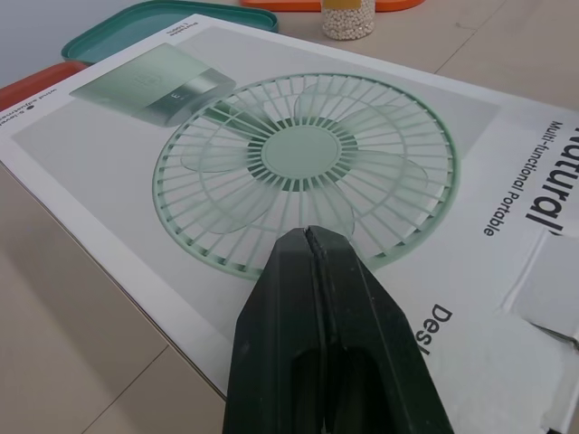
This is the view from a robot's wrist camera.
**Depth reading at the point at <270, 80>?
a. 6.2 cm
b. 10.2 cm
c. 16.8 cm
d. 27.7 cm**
c

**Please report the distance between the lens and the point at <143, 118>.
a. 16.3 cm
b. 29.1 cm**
a

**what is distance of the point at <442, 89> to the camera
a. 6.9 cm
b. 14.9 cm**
b

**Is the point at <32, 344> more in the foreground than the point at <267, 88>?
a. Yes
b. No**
b

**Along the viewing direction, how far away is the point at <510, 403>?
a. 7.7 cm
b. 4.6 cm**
a

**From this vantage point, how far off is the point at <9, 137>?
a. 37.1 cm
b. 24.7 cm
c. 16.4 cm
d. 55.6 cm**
c

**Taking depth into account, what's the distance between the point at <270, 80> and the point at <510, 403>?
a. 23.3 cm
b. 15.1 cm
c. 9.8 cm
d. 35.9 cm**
b

